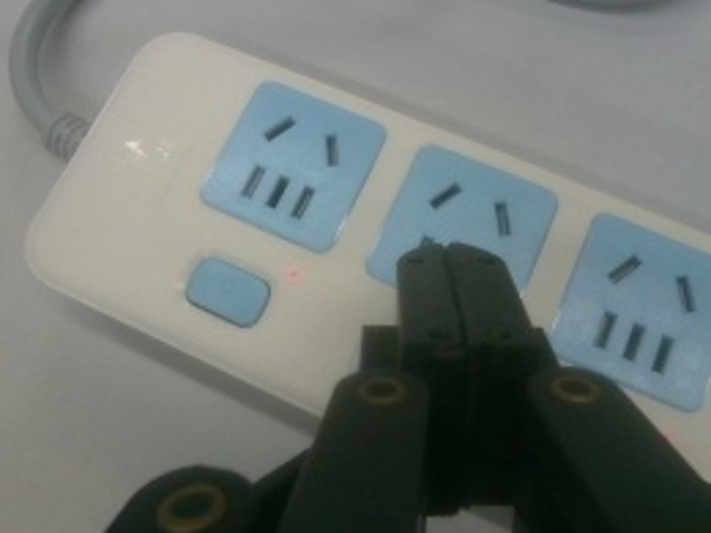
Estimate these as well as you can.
In top-left-origin pixel coordinates, would checking whether the y of the blue switch button at (225, 291) exceeds the y of the power strip return true?
Answer: Yes.
Is the left half of the image free of the blue switch button at (225, 291)?
Answer: No.
Would a small pan to the left move the blue switch button at (225, 291) closer to the edge of the picture?
Answer: No.
